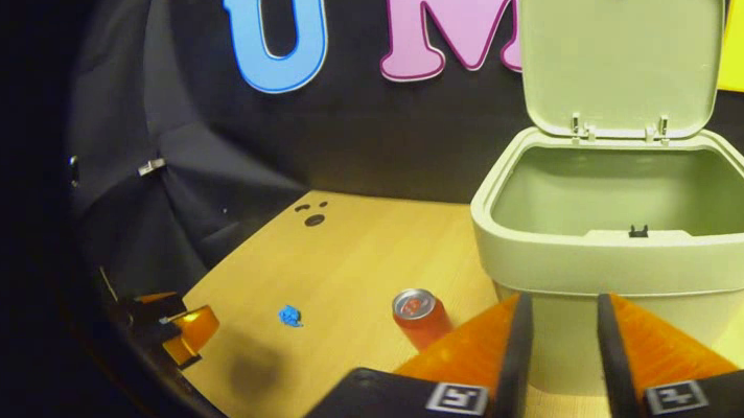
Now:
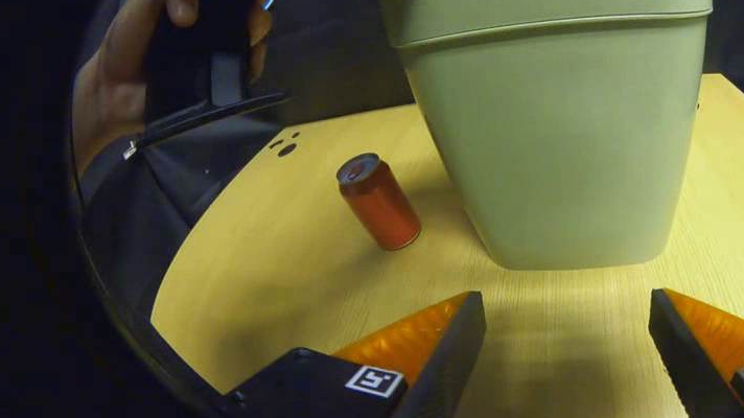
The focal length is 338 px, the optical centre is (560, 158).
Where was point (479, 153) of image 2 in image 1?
[549, 350]
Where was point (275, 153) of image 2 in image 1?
[301, 219]
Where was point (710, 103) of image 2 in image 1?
hidden
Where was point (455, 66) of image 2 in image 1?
[547, 306]
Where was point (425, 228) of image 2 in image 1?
hidden
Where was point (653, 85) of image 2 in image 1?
[707, 325]
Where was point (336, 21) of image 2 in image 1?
[381, 113]
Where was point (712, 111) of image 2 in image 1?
hidden
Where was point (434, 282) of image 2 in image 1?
hidden
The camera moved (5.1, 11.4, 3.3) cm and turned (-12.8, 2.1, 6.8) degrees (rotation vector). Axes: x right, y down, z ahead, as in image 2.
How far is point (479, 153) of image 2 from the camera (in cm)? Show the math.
In image 1: (549, 350)
Lens distortion: too large to triangulate
Estimated depth ≈ 21.0 cm
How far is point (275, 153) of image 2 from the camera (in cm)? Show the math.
In image 1: (301, 219)
Lens distortion: too large to triangulate
Estimated depth ≈ 60.7 cm
